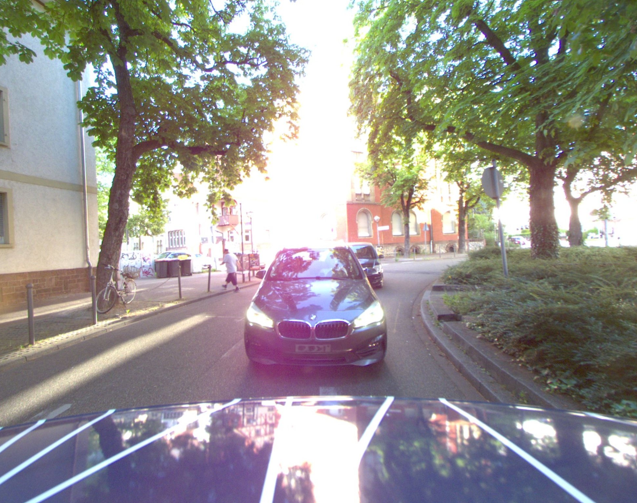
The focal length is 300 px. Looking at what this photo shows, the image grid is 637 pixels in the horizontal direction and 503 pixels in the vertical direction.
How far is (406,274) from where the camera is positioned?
15.2 metres

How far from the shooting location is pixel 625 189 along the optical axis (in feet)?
51.4

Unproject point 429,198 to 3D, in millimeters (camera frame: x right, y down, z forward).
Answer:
(9813, -4715, 27651)

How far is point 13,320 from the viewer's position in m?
6.91

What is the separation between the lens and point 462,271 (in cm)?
1022

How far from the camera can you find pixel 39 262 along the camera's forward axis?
879 cm

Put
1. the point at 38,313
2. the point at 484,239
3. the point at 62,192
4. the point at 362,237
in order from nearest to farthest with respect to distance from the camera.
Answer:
1. the point at 38,313
2. the point at 62,192
3. the point at 362,237
4. the point at 484,239

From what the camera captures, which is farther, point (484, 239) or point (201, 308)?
point (484, 239)

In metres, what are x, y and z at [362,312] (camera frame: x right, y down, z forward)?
(0.51, 0.74, 3.65)

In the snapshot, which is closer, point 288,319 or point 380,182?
point 288,319

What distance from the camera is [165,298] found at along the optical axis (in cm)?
974

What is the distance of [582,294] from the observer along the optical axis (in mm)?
4197

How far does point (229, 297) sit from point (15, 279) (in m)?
6.36

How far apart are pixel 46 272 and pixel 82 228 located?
1.92 metres

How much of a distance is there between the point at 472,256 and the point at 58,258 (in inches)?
650

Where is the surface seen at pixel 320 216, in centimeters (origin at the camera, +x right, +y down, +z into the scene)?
(13, -332, 2862)

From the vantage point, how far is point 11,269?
805cm

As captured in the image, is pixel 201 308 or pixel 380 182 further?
pixel 380 182

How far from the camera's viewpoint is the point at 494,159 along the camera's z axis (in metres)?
12.6

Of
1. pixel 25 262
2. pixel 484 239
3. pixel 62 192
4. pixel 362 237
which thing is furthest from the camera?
pixel 484 239

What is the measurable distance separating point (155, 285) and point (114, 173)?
24.1 feet

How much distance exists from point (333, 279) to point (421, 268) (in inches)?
560

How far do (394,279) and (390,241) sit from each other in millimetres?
17237
